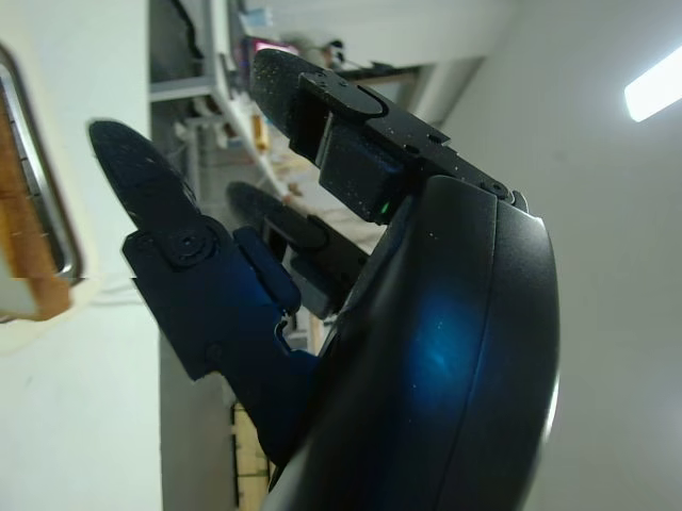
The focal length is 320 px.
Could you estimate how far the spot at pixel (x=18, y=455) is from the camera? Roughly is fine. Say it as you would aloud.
Thirty centimetres.

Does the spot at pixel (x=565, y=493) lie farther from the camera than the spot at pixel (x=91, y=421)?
Yes.

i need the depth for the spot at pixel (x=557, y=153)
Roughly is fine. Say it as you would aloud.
Two hundred thirty-six centimetres.

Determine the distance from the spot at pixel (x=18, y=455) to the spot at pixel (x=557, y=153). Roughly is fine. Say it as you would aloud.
Three hundred one centimetres.

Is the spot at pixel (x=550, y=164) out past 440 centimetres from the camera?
No.

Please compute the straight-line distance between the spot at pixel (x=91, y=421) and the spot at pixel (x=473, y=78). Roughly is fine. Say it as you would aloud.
Four hundred six centimetres.

